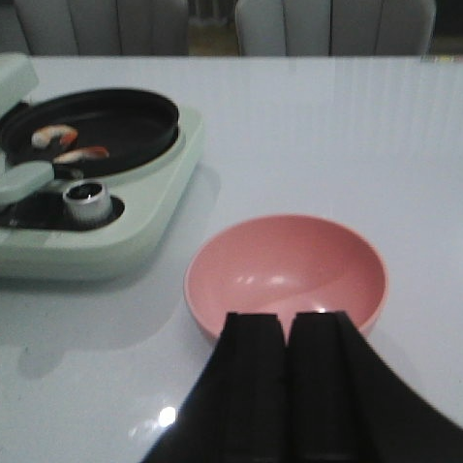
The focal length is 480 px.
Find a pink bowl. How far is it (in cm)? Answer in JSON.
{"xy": [286, 264], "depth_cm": 38.7}
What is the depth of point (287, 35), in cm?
125.5
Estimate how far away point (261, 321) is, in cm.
10.3
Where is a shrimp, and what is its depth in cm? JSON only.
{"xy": [43, 136], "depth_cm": 49.3}
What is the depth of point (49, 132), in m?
0.503
